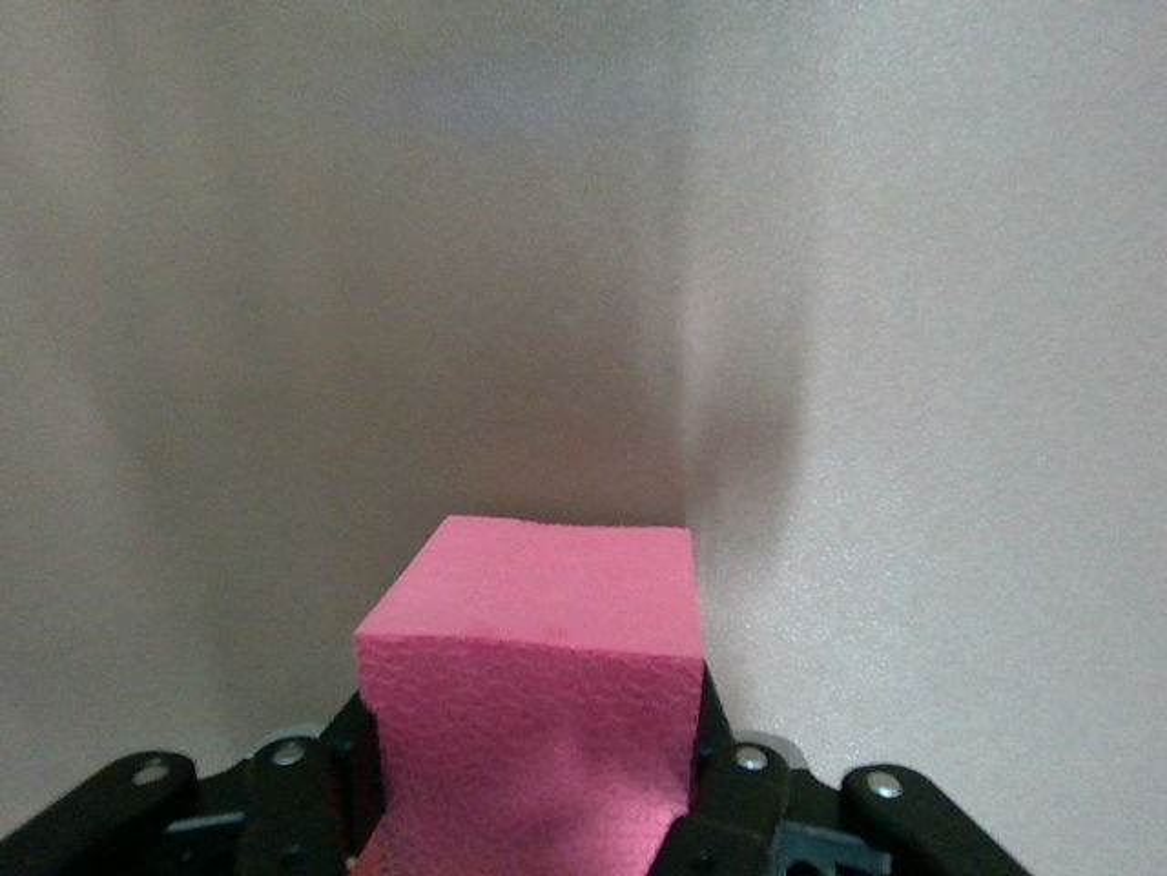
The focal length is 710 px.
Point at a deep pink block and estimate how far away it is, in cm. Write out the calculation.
Pixel: (529, 657)
Edge pixels: (363, 696), (699, 696)
Size in the image = 699 - 363 = 336 px
Physical size ≈ 5.9 cm
Depth = focal length · physical size / size in the image = 710 · 5.9 / 336 = 12.5 cm
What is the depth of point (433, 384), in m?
0.178
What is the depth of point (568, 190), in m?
0.163
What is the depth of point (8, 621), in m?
0.215
